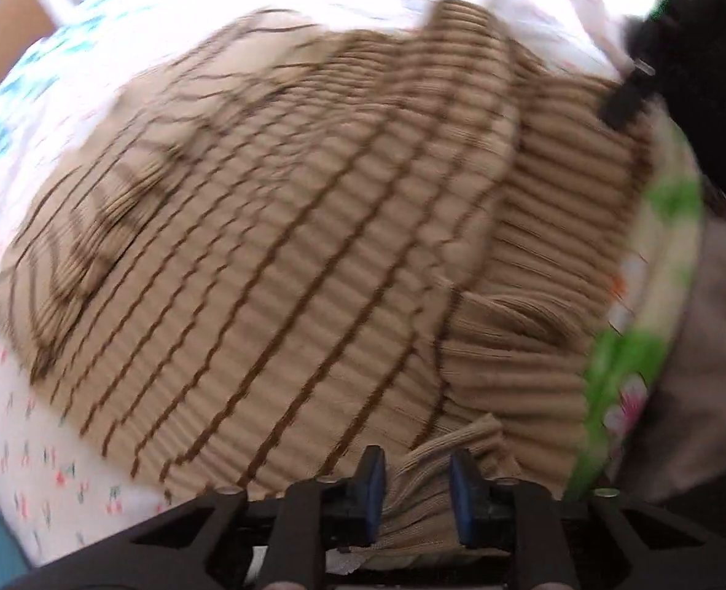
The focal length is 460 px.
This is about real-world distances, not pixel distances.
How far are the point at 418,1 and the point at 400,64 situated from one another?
177 mm

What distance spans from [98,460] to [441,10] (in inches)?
13.11

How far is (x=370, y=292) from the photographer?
0.21 m

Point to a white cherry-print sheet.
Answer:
[14,391]

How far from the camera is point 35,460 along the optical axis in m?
0.23

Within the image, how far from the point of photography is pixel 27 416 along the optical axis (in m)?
0.25

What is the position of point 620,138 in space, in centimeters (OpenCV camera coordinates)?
(13.5, -8.9, 21.0)

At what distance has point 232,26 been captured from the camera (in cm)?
41.5

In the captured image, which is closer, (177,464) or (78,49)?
(177,464)

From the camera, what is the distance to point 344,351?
202mm

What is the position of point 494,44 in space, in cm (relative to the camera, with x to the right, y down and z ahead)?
(7.2, -15.1, 23.5)

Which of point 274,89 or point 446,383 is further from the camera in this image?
point 274,89

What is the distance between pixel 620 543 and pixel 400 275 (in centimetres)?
15.8

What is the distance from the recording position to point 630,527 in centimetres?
6.6

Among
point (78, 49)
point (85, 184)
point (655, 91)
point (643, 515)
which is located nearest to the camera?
point (643, 515)

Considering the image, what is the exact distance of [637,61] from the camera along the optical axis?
0.17 m

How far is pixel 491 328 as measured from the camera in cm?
18.6

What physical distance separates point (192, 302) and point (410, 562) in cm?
17.2
